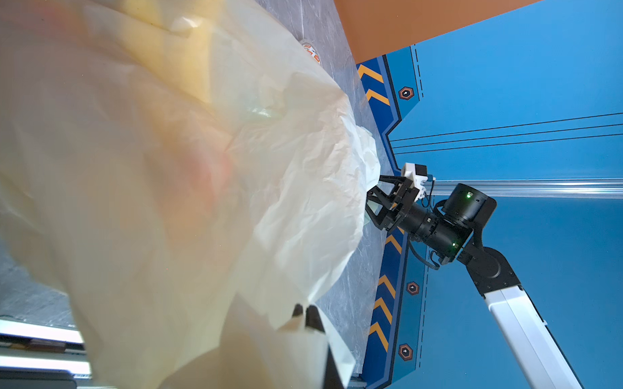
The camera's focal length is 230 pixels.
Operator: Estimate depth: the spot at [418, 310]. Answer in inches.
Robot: 32.2 inches
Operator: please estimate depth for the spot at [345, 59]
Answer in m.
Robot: 0.606 meters
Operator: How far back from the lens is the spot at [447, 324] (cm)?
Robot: 76.3 centimeters
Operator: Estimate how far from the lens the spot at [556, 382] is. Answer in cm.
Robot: 32.5 centimeters
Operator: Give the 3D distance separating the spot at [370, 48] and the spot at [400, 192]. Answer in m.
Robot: 0.440 meters
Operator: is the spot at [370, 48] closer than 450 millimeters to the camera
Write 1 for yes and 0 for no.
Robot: 0
